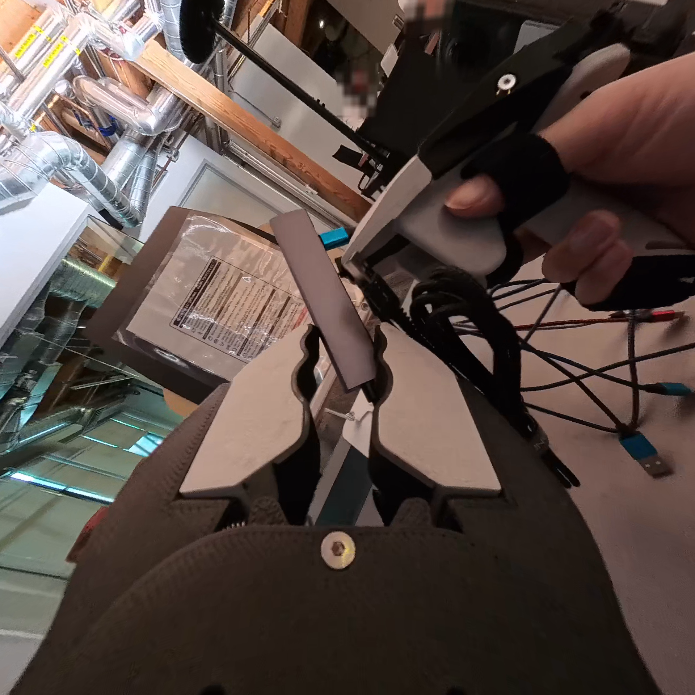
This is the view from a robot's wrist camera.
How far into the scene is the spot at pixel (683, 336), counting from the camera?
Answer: 0.219 m
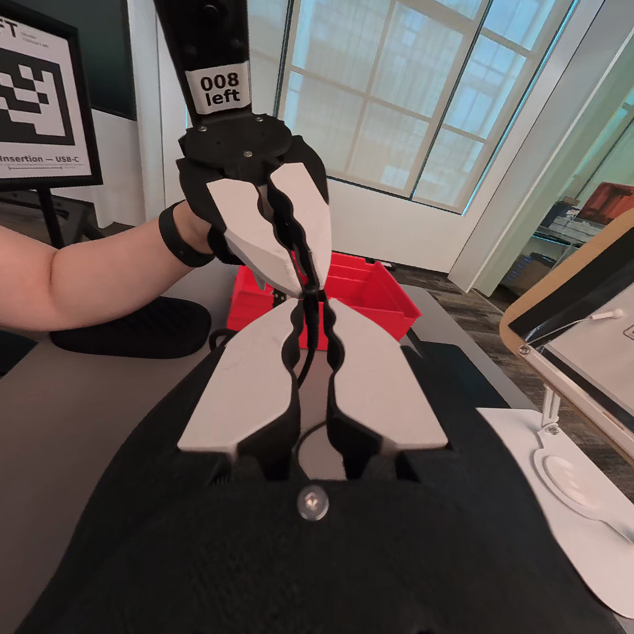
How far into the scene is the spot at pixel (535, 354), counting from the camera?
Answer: 0.318 m
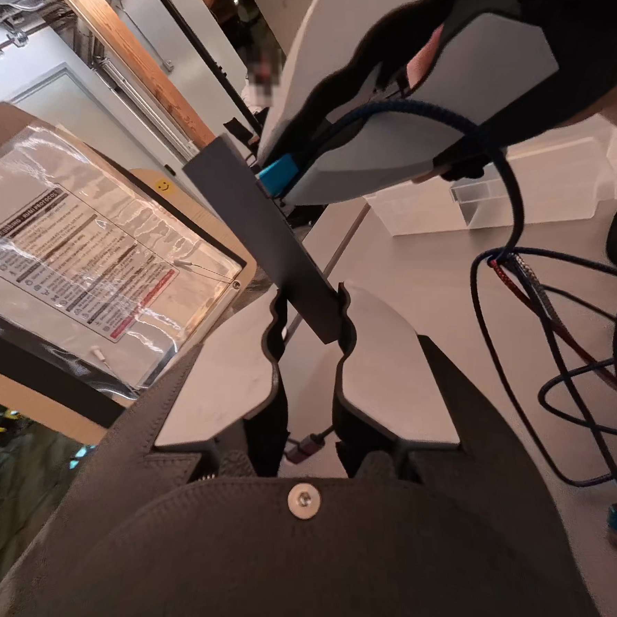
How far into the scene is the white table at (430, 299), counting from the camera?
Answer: 0.370 m
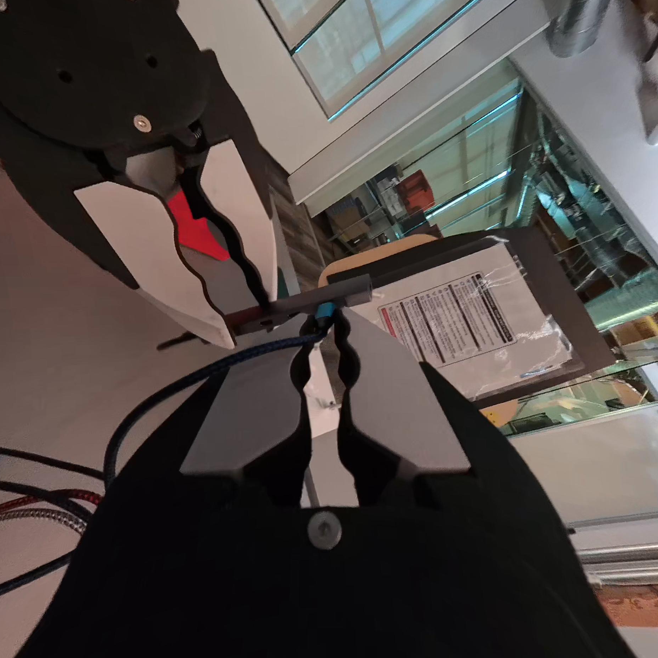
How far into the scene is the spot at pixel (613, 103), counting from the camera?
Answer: 2.235 m
